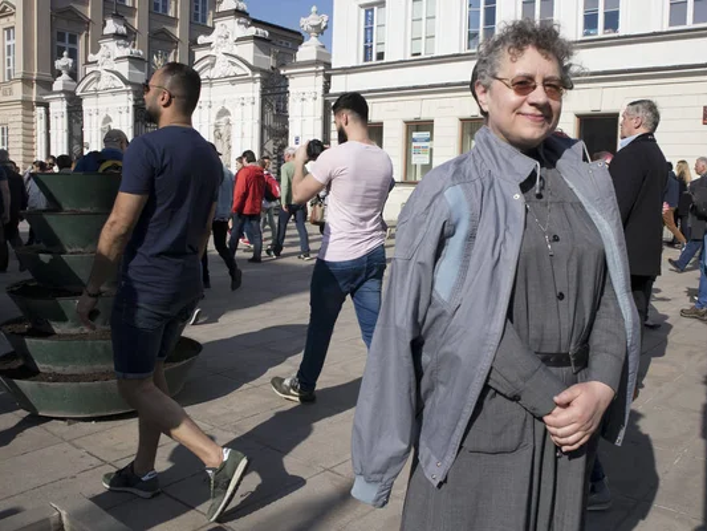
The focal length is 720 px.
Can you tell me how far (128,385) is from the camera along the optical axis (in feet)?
10.5

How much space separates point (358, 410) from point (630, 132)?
3.46 m

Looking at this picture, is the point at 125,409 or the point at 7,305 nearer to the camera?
the point at 125,409

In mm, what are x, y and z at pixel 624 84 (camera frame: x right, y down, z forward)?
(6402, -4284, 16951)

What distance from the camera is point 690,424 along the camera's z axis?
15.2 ft

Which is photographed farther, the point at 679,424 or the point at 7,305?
the point at 7,305

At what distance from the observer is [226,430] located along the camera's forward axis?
14.5ft

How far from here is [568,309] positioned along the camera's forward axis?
1962mm

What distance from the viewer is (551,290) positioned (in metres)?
1.94

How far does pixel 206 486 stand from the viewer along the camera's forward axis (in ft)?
12.0

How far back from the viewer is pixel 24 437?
429cm

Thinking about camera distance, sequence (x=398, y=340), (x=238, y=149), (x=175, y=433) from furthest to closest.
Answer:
(x=238, y=149), (x=175, y=433), (x=398, y=340)

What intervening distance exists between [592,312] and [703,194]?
554 cm

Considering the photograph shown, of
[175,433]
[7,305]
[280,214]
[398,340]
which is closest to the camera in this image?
[398,340]

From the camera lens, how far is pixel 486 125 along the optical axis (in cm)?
213

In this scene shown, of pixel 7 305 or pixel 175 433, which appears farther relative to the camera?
pixel 7 305

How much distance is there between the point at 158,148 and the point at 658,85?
52.2ft

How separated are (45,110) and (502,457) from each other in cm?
3310

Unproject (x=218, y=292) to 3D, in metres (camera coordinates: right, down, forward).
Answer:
(-1.77, 0.36, 9.45)

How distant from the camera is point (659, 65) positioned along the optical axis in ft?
53.8

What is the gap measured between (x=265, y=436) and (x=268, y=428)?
0.44 ft

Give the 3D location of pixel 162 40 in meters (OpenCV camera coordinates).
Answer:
(-11.14, -13.11, 42.05)

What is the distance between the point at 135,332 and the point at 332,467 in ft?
4.57
